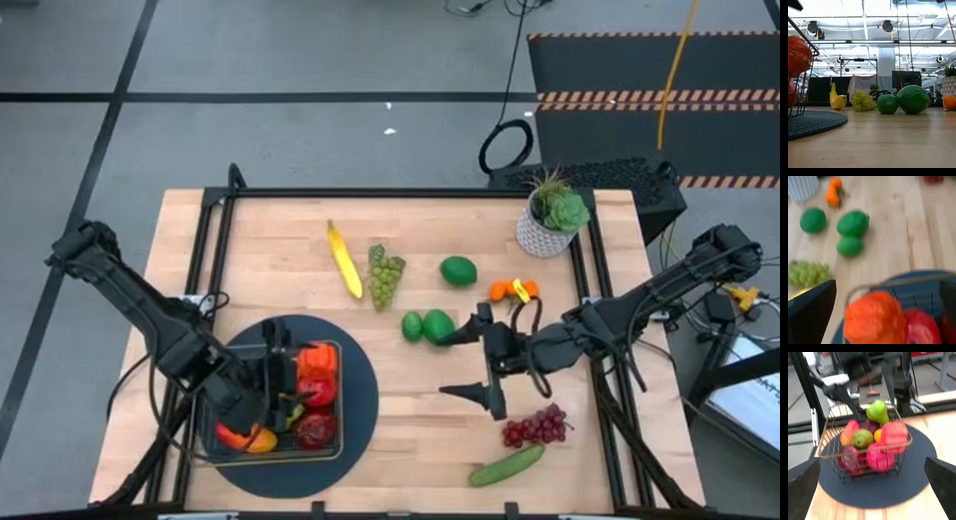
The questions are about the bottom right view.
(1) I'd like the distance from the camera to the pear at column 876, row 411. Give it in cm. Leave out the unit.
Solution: 49
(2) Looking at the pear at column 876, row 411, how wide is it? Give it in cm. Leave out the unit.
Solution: 7
